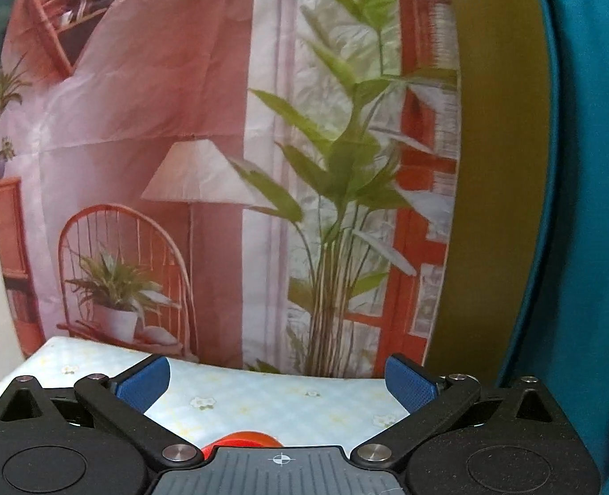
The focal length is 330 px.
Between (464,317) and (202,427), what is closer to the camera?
(202,427)

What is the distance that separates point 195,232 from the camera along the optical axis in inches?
25.85

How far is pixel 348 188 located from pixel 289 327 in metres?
0.298

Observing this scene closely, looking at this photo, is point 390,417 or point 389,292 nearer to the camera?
point 390,417

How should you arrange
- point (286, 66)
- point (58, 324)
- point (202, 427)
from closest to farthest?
point (202, 427) < point (286, 66) < point (58, 324)

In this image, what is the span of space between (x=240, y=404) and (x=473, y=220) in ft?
1.848

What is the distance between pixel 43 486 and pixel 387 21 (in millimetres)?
736

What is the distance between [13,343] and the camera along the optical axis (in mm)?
827

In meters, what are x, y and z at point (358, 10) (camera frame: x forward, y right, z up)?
(0.544, 0.109, 0.468)

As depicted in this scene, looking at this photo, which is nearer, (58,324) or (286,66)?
(286,66)

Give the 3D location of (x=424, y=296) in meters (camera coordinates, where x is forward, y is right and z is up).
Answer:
(0.653, 0.242, -0.095)

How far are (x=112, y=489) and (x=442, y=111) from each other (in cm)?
68.3

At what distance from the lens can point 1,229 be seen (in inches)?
26.95

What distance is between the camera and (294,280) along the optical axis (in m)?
0.658

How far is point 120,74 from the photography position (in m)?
0.591

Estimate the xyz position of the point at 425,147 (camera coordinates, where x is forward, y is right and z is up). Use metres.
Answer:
(0.591, 0.224, 0.190)

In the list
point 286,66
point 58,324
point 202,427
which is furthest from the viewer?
point 58,324

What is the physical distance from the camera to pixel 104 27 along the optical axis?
0.567 metres

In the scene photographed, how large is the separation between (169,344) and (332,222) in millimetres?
460

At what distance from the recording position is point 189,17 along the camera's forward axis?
0.560 metres

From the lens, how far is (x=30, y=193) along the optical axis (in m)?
0.657

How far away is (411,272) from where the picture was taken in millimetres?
643

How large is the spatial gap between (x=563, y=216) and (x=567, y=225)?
0.97 inches
